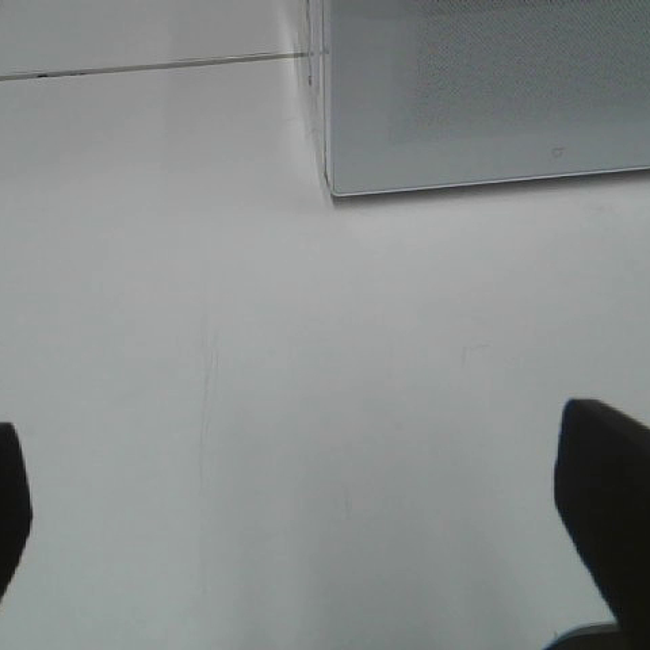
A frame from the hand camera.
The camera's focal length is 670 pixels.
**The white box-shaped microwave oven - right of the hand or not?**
Yes

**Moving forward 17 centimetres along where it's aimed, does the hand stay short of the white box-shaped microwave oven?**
Yes

